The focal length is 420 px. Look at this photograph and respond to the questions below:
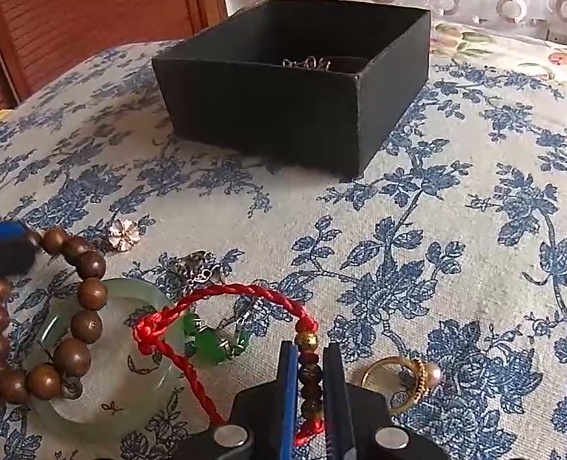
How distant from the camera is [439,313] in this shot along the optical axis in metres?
0.144

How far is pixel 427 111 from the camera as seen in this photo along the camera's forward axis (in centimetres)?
24.6

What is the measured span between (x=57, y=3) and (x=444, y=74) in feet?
3.203

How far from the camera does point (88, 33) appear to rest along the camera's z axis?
930mm

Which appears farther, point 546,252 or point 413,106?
point 413,106

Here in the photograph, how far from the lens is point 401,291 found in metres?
0.154

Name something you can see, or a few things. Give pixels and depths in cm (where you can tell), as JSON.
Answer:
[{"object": "red cord bracelet", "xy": [217, 298]}, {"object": "black box", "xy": [299, 84], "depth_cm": 18.1}, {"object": "bead bracelet", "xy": [77, 318]}, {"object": "gold ring", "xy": [395, 375]}, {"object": "silver charm", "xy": [195, 267], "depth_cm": 17.7}]

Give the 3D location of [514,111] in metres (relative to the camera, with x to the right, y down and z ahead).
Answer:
(0.154, -0.082, 0.239)

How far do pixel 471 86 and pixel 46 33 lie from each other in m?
0.979

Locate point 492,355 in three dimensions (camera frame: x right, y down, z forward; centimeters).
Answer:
(7.3, 4.4, 12.7)

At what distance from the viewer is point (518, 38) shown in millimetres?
1041

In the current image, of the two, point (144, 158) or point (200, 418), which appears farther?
point (144, 158)

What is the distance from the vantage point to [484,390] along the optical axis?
0.119 metres

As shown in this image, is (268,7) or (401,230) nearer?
(401,230)

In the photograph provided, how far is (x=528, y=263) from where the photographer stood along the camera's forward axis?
15.3cm

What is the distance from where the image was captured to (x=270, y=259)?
17.5cm

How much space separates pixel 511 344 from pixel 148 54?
1.416 ft

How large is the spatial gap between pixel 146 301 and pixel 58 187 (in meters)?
0.135
